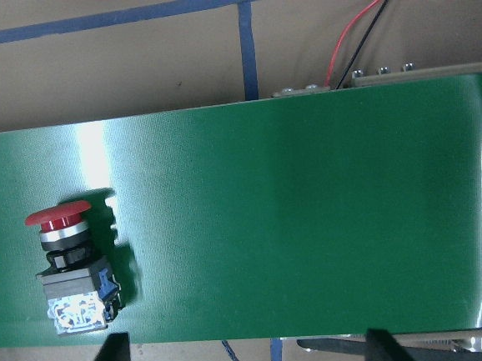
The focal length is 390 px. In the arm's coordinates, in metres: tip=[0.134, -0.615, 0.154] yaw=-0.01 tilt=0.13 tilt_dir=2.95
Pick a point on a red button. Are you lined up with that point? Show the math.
Red button: at (63, 216)
Going straight down, the gripper lands at: (253, 277)
Error right in the picture ≈ -0.114 m
Error up in the picture ≈ 0.044 m
Picture right, in the arm's axes = (cos(yaw), sin(yaw)) = (cos(-0.01), sin(-0.01)) = (1.000, -0.010)
Picture up, in the arm's axes = (-sin(yaw), cos(yaw)) = (0.010, 1.000)
Move = error right × picture right + error up × picture up = -0.114 × (1.000, -0.010) + 0.044 × (0.010, 1.000) = (-0.114, 0.045) m
Goal = tip + move = (0.134, -0.615) + (-0.114, 0.045) = (0.020, -0.570) m
Distance to move = √((-0.114)² + 0.045²) = 0.123 m
Lined up (within 0.02 m)? 0.123 ≥ 0.02, so no
